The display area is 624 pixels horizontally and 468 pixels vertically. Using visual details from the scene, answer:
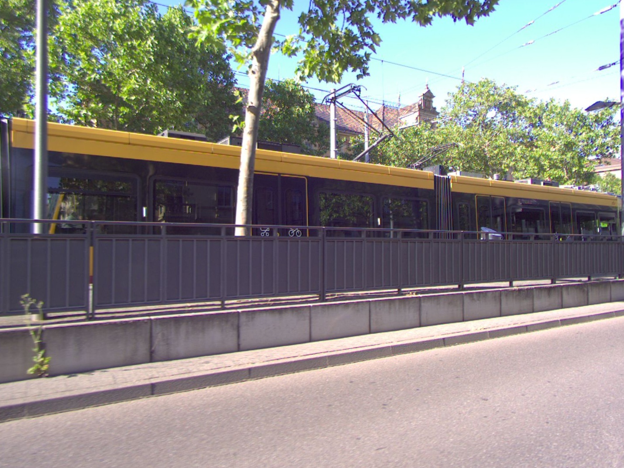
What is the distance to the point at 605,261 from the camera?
10314mm

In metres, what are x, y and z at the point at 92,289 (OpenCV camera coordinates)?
(-2.21, 0.54, 4.15)

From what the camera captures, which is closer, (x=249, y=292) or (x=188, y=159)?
(x=249, y=292)

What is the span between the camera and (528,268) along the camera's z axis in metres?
8.50

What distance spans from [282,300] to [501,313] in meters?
4.29

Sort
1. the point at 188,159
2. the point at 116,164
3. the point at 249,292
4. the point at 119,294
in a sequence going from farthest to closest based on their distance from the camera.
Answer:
the point at 188,159, the point at 116,164, the point at 249,292, the point at 119,294

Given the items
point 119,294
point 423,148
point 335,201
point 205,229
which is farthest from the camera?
point 423,148

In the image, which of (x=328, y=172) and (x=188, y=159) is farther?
(x=328, y=172)

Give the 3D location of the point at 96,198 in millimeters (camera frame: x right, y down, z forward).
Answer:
(-5029, -797, 9648)

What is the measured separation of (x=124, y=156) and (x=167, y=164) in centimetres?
82

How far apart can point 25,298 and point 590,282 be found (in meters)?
10.3

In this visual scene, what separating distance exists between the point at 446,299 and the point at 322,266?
2432mm

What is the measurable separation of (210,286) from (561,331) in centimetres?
549

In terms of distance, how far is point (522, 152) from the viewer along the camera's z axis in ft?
133

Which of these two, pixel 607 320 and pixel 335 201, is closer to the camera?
pixel 607 320

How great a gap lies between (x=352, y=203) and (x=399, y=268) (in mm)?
7615

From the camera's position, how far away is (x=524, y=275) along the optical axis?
27.8 ft

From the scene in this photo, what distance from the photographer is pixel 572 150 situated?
102 ft

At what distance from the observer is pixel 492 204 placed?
14.5 m

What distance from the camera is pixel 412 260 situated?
6.68 meters

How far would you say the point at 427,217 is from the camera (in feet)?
41.2

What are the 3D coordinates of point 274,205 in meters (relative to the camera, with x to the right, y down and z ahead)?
(-0.92, -0.65, 10.31)

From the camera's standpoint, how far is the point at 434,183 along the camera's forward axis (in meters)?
12.8
